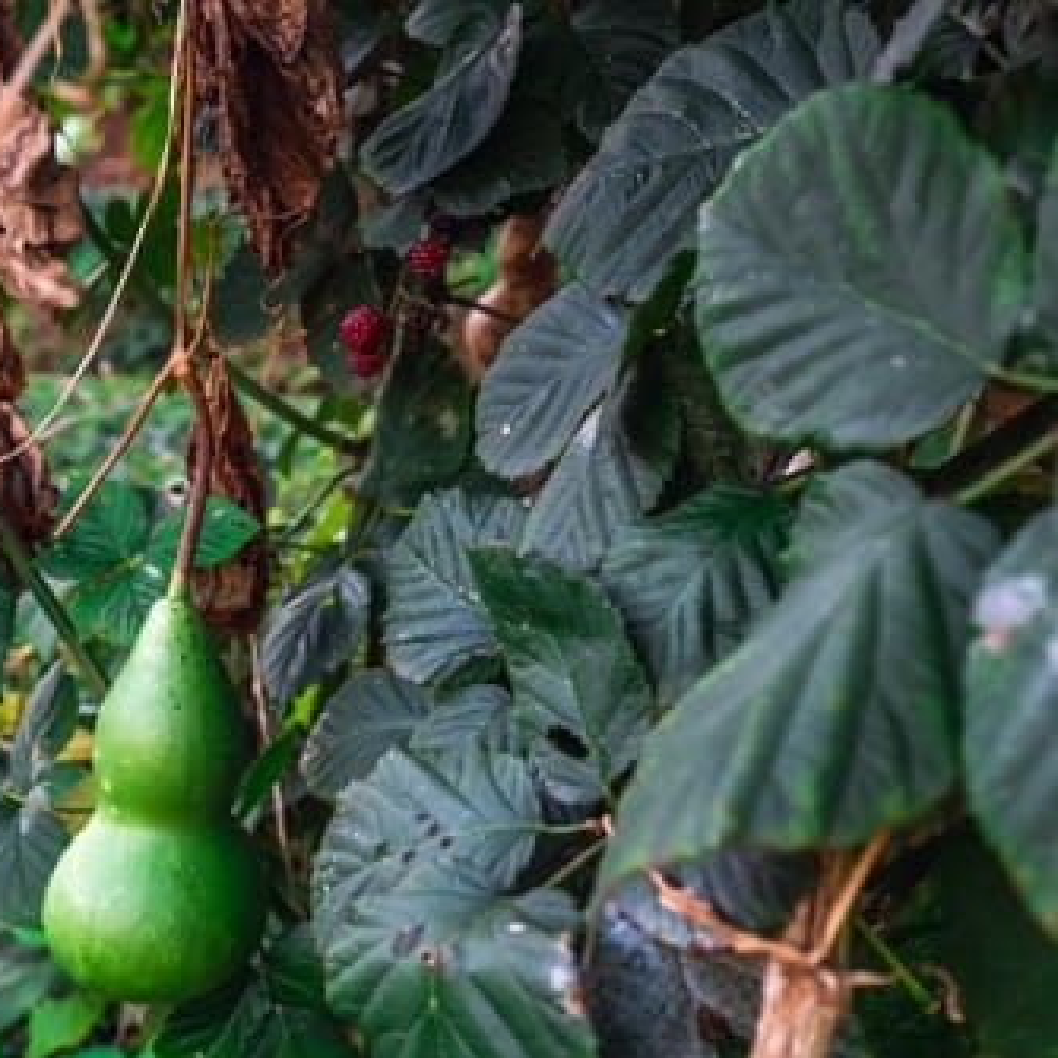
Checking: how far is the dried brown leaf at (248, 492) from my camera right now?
0.994 meters.
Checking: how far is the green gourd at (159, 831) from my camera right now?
0.802 meters.
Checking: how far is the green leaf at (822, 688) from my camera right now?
0.579 meters.
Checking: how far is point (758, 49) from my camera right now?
0.744 meters.
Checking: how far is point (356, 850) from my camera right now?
0.772 meters.
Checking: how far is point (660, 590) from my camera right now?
0.698 meters.
